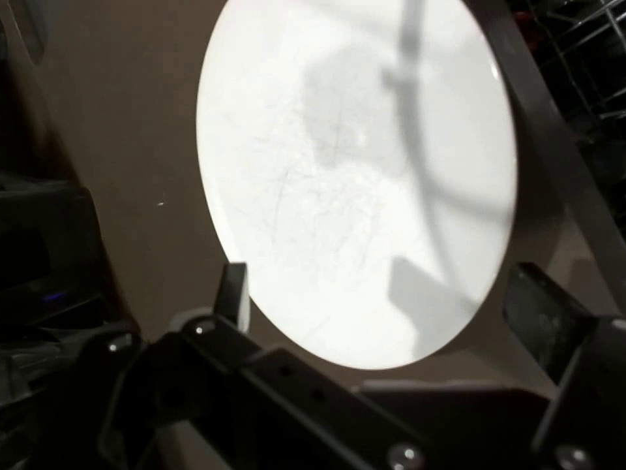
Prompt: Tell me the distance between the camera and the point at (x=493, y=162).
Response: The point at (x=493, y=162) appears at a camera distance of 6.9 inches.

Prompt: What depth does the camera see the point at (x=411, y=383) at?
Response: From the lens, the point at (x=411, y=383) is about 10.5 inches away.

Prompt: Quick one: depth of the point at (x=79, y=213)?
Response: Looking through the camera, the point at (x=79, y=213) is about 21.2 inches away.

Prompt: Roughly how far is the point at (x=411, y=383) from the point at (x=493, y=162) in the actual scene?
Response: Measured point to point, the point at (x=411, y=383) and the point at (x=493, y=162) are 5.6 inches apart.

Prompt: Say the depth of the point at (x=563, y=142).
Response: In camera coordinates, the point at (x=563, y=142) has a depth of 8.4 inches.

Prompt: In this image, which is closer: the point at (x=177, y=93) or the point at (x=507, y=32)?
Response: Of the point at (x=177, y=93) and the point at (x=507, y=32), the camera is closer to the point at (x=507, y=32).

